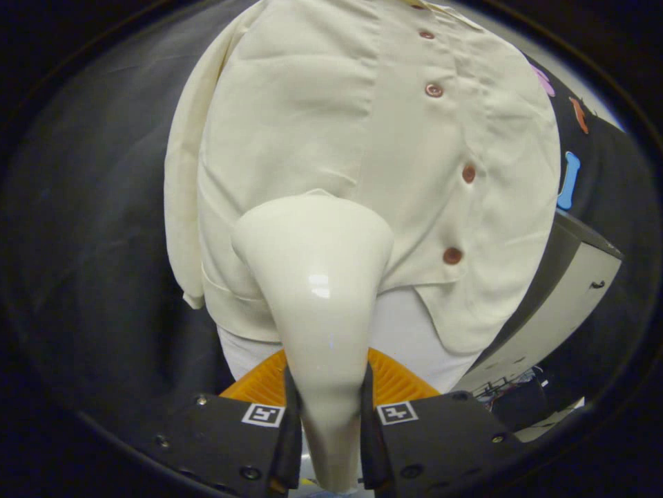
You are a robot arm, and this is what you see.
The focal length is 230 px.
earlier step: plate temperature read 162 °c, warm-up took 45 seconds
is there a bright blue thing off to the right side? yes, there is
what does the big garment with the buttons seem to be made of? woven fabric
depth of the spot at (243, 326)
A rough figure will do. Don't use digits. Two hundred four millimetres
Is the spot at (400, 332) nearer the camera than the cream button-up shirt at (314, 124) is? No
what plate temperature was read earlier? the plate temperature read 162 °c.
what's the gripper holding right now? a glossy cream steamer-like tool
